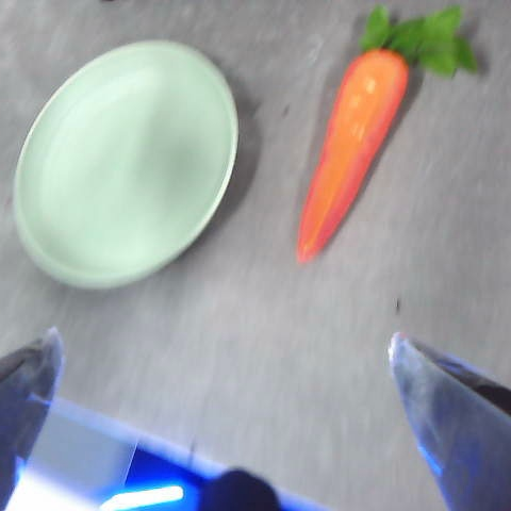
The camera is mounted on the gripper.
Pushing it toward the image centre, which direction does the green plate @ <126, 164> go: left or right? right
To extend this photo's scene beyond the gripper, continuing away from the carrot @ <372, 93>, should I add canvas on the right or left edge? left
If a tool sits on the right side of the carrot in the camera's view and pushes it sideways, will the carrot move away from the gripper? no
